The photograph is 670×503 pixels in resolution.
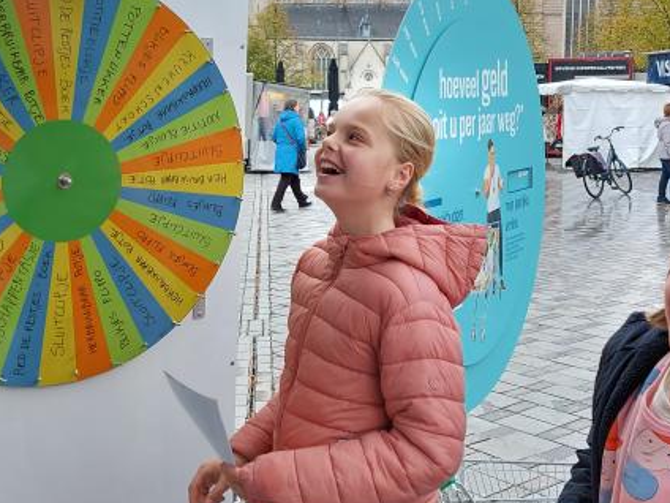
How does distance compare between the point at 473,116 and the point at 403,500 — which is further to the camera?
the point at 473,116

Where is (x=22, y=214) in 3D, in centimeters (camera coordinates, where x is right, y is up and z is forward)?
(-76, 9, 234)

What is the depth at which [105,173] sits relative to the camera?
247 cm

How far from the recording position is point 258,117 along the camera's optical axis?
2207 cm

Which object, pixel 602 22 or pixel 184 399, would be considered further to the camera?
pixel 602 22

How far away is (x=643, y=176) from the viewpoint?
78.5 feet

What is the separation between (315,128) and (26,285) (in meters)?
33.6

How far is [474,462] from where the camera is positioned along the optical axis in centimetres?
294

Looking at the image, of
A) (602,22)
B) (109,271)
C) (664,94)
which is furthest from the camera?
(602,22)

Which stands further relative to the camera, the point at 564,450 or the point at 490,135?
the point at 564,450

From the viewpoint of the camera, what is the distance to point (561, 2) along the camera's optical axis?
236ft

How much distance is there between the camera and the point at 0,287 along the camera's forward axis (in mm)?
2344

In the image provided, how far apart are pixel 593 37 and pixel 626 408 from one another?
2618 inches

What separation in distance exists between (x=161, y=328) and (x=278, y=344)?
3817 millimetres

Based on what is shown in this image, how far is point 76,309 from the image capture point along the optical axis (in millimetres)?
2496

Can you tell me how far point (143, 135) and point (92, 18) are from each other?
0.32 metres

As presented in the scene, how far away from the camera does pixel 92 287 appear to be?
251 centimetres

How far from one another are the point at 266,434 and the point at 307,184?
18431 mm

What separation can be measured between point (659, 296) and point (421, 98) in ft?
21.1

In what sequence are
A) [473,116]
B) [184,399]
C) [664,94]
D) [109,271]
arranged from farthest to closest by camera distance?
1. [664,94]
2. [473,116]
3. [109,271]
4. [184,399]

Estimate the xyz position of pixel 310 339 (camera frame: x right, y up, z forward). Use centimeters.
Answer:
(-5, -18, 197)

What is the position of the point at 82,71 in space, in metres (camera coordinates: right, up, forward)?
(-0.63, 0.45, 2.39)

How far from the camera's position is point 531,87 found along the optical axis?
3.46m
